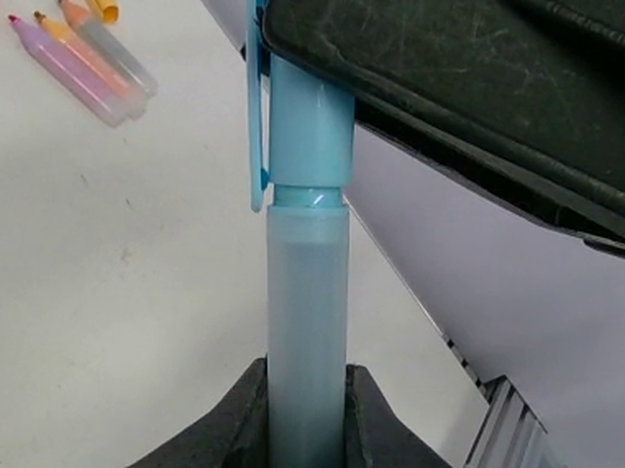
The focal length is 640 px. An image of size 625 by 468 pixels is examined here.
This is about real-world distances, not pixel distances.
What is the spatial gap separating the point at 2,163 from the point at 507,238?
498 mm

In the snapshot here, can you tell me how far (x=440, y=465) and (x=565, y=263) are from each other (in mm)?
648

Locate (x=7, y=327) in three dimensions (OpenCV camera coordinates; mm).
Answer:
(-177, 54, 374)

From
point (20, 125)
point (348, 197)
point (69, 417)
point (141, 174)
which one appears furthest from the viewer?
point (348, 197)

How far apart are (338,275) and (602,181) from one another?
45mm

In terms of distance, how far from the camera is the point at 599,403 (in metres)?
0.717

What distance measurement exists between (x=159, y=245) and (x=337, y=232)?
15.76 inches

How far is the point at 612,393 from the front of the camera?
70.6 cm

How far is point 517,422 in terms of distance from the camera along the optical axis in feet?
2.394

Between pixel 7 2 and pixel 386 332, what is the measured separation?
0.429 metres

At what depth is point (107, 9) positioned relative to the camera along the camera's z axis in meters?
0.566

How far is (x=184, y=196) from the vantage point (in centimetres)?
53.7

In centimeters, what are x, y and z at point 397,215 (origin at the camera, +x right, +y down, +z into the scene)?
(9.9, -2.0, 74.9)

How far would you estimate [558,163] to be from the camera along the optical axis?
0.099 m

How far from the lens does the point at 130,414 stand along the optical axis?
0.398 metres

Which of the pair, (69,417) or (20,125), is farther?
(20,125)

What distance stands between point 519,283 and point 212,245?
364 millimetres

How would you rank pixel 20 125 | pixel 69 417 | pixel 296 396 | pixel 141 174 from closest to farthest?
1. pixel 296 396
2. pixel 69 417
3. pixel 20 125
4. pixel 141 174

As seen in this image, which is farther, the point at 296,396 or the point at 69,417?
the point at 69,417

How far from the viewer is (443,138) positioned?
0.103 m

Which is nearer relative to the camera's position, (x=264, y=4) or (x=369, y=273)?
(x=264, y=4)

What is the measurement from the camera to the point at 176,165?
0.550 metres

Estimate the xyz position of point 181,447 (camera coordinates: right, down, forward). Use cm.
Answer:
(-1.9, 3.1, 9.1)
